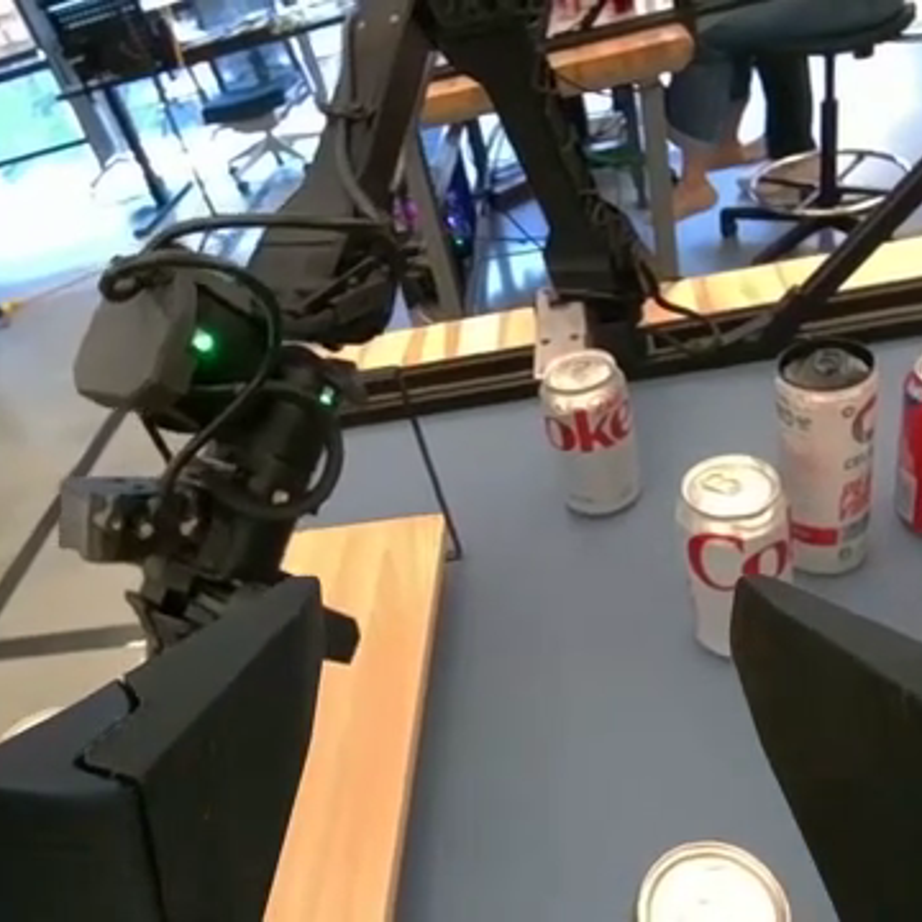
Along the approach direction, how far is the silver can at column 731, row 510 past the fingertips? Report lengths in cm. Number only.
34.2
I need to center on the silver can at column 731, row 510. Shift left or right?
right
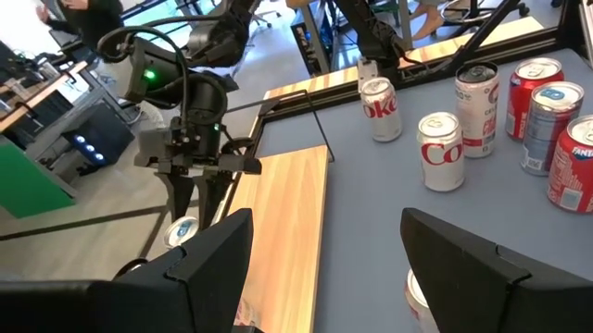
Along the approach direction, how far is the white can at column 439, row 129 past the fingertips? Report lengths in cm. Number only.
33.2
I need to center on the white can at column 439, row 129. Shift left or right?
right
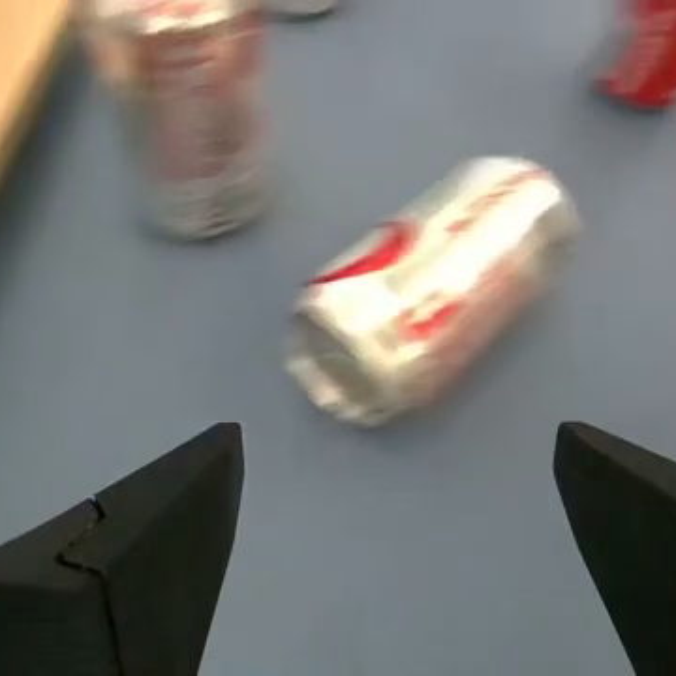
Along the approach direction, how far is the slim can at column 665, row 36 past the fingertips? Report lengths in cm. Number only.
29.9
I need to center on the slim can at column 665, row 36. Shift left or right?
right
